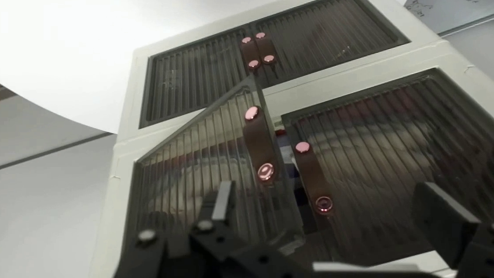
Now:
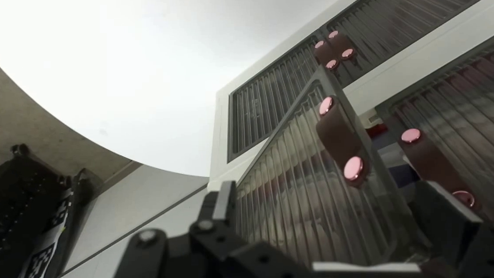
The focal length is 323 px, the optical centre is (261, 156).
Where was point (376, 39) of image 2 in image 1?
[294, 54]
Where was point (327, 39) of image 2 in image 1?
[254, 38]
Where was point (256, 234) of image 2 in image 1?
[157, 201]
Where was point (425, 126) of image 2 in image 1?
[312, 139]
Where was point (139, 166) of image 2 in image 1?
[12, 96]
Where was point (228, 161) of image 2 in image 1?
[140, 127]
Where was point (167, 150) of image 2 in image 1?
[64, 94]
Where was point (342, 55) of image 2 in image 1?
[265, 59]
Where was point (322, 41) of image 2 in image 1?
[250, 37]
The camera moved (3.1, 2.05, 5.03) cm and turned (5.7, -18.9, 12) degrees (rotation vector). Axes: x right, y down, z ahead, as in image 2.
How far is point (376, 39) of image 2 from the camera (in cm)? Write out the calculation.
Match in image 1: (294, 54)
Lens distortion: small
With the camera's turn undone = (294, 54) rotated by (-5.7, 18.9, -12) degrees = (385, 65)
Shift in y = 65 - 39 = 26 px
Pixels from centre = 65 - 156 = -91 px
Depth = (focal length × move down - pixels from centre × move ahead) / shift = (323 × 2.05 - (-91) × 5.03) / 26 = (662.15 - (-457.73)) / 26 = 1119.88 / 26 = 43.1 cm
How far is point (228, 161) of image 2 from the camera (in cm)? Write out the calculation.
Match in image 1: (140, 127)
Lens distortion: small
With the camera's turn undone = (140, 127) rotated by (-5.7, 18.9, -12) degrees = (251, 173)
Shift in x = 251 - 228 = 23 px
Pixels from centre = 251 - 261 = -10 px
Depth = (focal length × move right - pixels from centre × move ahead) / shift = (323 × 3.1 - (-10) × 5.03) / 23 = (1001.3 - (-50.3)) / 23 = 1051.6 / 23 = 45.7 cm
